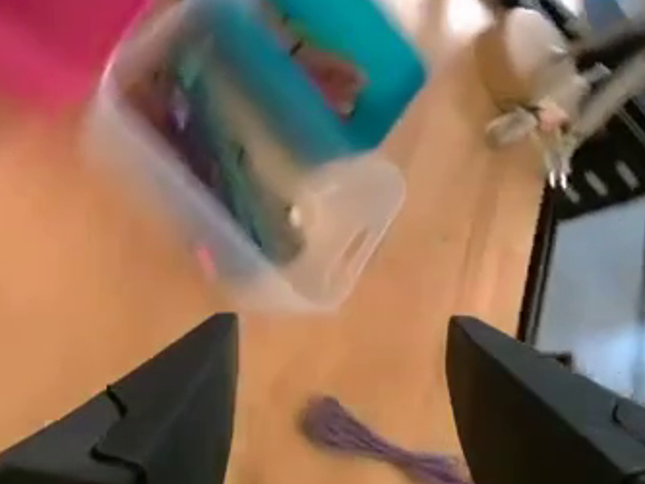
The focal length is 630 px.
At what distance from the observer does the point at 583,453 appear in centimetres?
6.7

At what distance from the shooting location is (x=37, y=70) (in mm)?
332

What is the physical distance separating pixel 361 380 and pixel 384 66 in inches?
10.23

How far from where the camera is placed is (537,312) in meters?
0.651

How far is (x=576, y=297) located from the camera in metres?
2.271

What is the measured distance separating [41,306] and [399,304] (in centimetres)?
29.3

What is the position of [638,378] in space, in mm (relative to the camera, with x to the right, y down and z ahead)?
(1166, 506, 2398)

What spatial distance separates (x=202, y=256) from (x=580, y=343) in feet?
6.759

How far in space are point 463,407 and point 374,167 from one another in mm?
370

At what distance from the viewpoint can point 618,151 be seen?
35.41 inches

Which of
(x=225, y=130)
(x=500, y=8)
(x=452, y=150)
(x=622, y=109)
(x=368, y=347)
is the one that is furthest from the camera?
(x=622, y=109)

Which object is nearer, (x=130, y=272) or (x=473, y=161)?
(x=130, y=272)

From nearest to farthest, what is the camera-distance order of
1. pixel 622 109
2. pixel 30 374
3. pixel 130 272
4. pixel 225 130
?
pixel 30 374
pixel 130 272
pixel 225 130
pixel 622 109

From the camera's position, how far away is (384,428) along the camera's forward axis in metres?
0.494

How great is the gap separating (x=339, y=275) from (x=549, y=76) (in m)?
0.388

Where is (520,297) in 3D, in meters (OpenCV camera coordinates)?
(0.199, 0.056, 0.650)

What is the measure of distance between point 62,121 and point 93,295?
0.371 feet

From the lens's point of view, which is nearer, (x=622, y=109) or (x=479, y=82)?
(x=479, y=82)

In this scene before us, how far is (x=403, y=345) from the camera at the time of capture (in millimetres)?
528

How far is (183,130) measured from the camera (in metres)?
0.417

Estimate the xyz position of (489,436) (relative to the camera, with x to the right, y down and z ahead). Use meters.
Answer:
(0.023, 0.027, 0.089)

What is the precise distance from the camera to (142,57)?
0.400m

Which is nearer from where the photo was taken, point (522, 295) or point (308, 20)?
point (308, 20)
